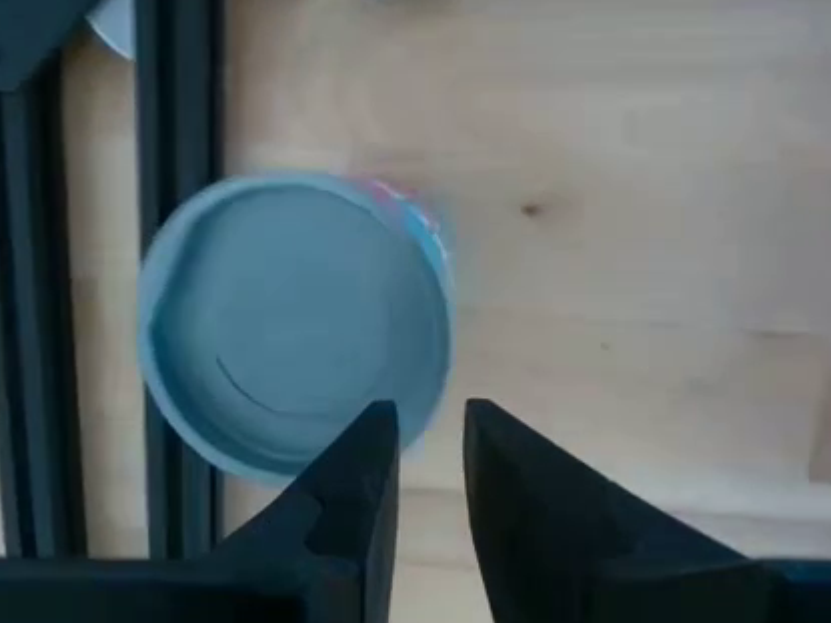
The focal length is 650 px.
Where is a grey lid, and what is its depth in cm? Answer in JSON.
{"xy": [295, 303], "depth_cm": 13.2}
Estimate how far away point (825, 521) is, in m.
0.208
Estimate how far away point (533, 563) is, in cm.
7.2
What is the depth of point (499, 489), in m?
0.083
